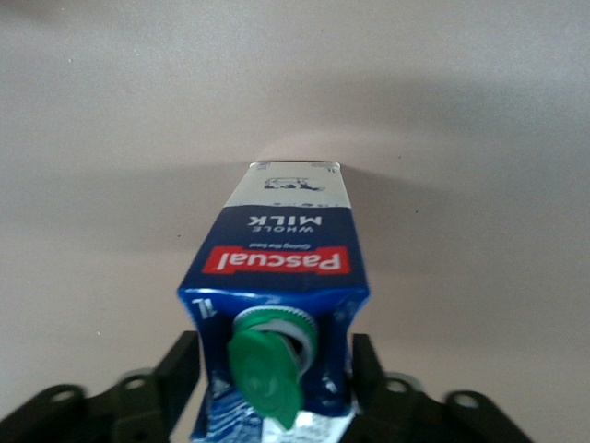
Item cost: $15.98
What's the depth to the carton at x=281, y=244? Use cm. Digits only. 15.3
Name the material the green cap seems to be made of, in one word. Plastic
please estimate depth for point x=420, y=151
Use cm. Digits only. 29.0
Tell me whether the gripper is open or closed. The gripper is open, with its two jaws apart on either side of the carton.
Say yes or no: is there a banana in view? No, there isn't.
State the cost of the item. The item costs $15.98.
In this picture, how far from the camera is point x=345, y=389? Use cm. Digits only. 13.2
